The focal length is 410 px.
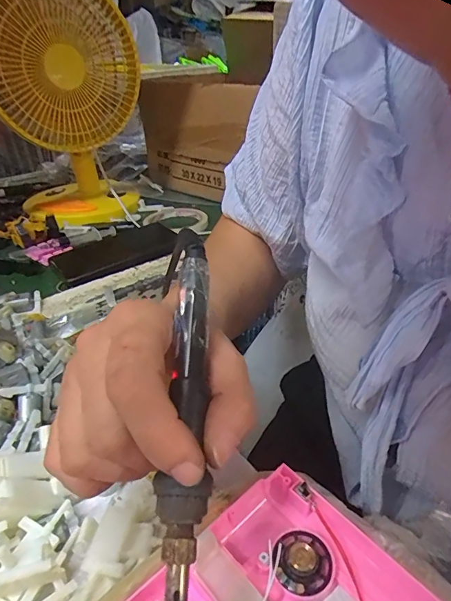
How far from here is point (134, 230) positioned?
2.004 ft

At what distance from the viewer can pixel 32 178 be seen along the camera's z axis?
2.777 ft

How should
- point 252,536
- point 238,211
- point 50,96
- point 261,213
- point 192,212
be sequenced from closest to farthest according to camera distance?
point 252,536
point 261,213
point 238,211
point 50,96
point 192,212

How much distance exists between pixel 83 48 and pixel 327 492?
62.4 cm

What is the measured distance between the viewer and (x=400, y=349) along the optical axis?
197 millimetres

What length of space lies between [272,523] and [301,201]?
20.5 cm

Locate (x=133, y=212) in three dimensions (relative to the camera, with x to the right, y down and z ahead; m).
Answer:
(-0.154, -0.148, 0.687)

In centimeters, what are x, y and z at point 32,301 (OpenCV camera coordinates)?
(-20.5, 0.1, 43.3)

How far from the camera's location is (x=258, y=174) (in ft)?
1.090

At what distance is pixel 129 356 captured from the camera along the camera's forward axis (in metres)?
0.151

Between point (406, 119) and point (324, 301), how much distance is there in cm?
11.5

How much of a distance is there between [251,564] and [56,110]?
59.9 cm

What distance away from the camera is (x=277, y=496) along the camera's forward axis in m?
0.229

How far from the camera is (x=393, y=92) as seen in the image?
193mm

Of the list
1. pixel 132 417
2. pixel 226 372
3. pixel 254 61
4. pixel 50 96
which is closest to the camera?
pixel 132 417

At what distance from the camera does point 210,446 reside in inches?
6.37

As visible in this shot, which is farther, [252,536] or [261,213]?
[261,213]

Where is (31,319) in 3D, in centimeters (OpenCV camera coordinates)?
(-18.5, 1.8, 39.0)

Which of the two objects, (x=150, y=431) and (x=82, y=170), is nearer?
(x=150, y=431)

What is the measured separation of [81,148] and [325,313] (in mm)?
499

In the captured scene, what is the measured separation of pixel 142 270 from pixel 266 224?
0.699 feet

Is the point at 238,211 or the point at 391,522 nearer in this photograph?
the point at 391,522

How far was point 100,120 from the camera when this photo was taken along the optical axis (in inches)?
23.86
